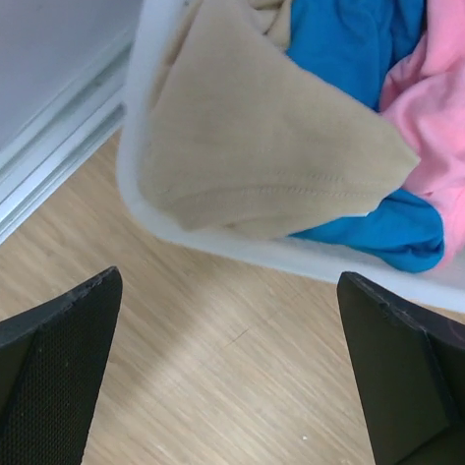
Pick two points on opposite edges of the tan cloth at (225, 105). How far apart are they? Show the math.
Physical span ≈ 11.2 cm
Edges: (175, 39), (317, 224)
Apparent span = sqrt((317 - 175)^2 + (224 - 39)^2) = 233 px
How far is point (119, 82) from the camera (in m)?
0.313
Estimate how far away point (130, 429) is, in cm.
29.8
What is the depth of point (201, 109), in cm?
16.7
